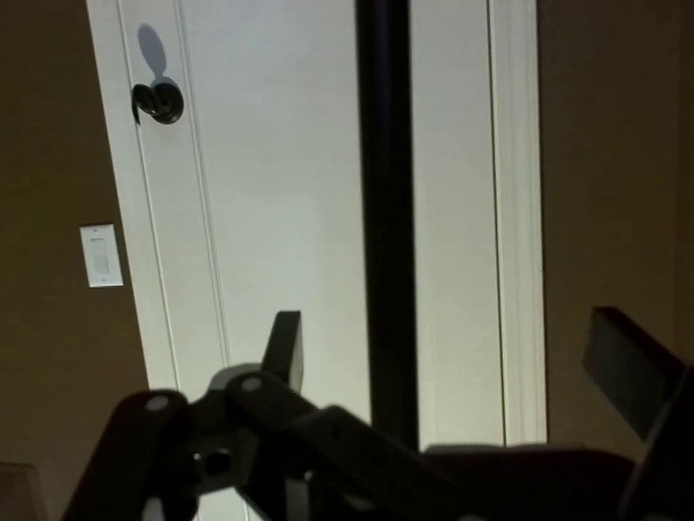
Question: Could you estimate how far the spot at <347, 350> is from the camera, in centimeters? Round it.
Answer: 90

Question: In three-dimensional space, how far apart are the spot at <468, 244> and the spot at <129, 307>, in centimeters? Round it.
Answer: 64

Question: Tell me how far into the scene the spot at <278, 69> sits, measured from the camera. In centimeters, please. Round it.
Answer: 84

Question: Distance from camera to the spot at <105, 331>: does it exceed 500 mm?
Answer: yes

